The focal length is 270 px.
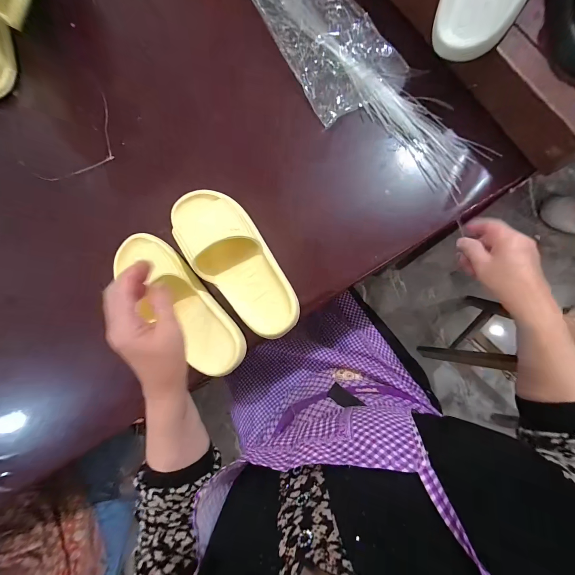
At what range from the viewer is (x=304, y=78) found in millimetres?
427

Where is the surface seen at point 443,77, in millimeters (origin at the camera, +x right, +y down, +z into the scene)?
(230, -310, 406)

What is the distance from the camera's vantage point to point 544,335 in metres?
0.298

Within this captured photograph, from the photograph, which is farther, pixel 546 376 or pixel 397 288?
pixel 397 288

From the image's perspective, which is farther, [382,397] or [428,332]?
[428,332]

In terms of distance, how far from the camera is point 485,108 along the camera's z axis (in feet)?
1.253

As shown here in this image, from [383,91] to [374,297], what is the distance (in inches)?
34.46

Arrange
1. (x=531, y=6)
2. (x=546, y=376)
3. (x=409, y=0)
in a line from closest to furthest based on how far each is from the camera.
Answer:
(x=546, y=376) < (x=531, y=6) < (x=409, y=0)

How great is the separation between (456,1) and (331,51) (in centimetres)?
16.5

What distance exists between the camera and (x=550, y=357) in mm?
295

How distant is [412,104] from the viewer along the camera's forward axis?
15.64 inches

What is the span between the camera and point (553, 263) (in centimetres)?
110.3

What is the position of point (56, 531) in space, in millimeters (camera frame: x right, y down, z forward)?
(-545, 575, 647)

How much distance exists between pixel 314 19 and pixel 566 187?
1.194 meters

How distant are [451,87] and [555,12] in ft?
0.372

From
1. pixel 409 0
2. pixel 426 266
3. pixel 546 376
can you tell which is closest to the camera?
pixel 546 376

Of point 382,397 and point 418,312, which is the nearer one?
point 382,397

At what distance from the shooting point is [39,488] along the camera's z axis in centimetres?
70.7

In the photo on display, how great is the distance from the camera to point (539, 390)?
1.009 ft

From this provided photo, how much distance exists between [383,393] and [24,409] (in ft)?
2.409

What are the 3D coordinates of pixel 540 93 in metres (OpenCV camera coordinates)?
(0.291, -0.223, 0.316)

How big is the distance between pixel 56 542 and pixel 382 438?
0.862 m

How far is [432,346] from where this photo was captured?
1087 millimetres
